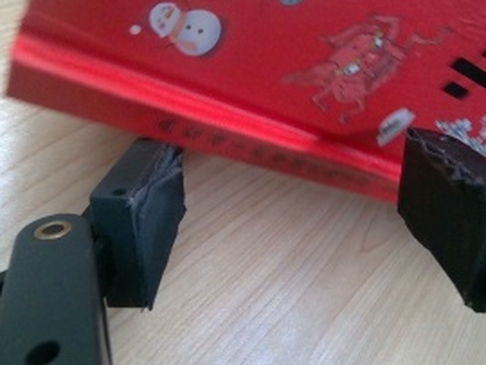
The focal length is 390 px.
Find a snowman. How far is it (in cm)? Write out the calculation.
Position in the image: (191, 27)
Edges: (150, 22), (218, 37)
Size in the image = sqrt((218 - 150)**2 + (37 - 22)**2) = 70 px
Physical size ~ 1.8 cm
Depth = focal length * physical size / size in the image = 390 * 1.8 / 70 = 10.0 cm
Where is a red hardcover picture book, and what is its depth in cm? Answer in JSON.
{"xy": [265, 47], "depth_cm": 10.6}
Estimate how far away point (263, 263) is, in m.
0.170
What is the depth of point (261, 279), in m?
0.166
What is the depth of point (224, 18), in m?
0.100
